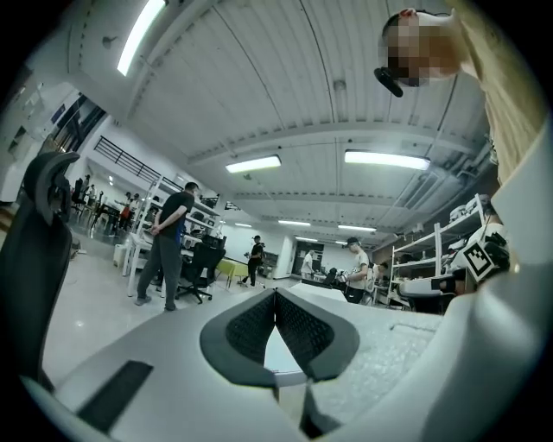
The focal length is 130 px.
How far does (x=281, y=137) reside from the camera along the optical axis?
5.759 feet

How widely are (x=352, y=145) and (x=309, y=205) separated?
2.42m

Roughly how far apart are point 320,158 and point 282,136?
83.0 cm

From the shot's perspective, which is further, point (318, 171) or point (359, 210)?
point (359, 210)

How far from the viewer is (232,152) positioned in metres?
2.24

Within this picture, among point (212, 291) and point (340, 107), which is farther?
point (212, 291)

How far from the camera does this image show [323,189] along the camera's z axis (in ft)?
10.00

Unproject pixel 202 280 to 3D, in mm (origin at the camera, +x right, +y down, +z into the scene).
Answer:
(-1151, 915, 1805)

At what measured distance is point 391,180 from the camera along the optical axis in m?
2.05

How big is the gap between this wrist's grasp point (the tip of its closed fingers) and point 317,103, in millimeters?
2012

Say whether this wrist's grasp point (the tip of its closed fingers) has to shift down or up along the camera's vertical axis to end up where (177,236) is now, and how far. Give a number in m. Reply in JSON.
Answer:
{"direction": "down", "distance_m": 0.121}

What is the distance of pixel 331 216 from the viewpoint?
4335 millimetres

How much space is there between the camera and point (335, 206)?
3672 mm

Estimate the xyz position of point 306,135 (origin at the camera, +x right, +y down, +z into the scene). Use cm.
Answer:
(43.1, -122.0, 162.1)

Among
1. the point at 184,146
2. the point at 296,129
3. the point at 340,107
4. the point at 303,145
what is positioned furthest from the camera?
the point at 184,146

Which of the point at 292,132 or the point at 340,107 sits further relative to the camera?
the point at 292,132

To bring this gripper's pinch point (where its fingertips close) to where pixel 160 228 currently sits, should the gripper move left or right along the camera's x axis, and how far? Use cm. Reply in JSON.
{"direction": "left", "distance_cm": 132.4}

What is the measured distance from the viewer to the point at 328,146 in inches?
73.97

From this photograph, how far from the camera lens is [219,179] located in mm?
3725

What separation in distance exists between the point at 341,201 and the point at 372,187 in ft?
2.62

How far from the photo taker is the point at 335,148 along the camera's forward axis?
1874mm

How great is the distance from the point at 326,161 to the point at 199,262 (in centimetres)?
277.1

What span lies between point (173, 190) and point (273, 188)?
2.48 meters

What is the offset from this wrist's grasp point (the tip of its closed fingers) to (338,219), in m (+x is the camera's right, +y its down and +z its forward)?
(2.258, -0.145, 4.356)

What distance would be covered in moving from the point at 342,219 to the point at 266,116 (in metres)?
4.05

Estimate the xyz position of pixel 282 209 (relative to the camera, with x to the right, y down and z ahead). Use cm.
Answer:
(23.5, -47.6, 477.7)

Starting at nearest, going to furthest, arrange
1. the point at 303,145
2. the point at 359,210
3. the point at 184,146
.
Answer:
the point at 303,145 < the point at 184,146 < the point at 359,210
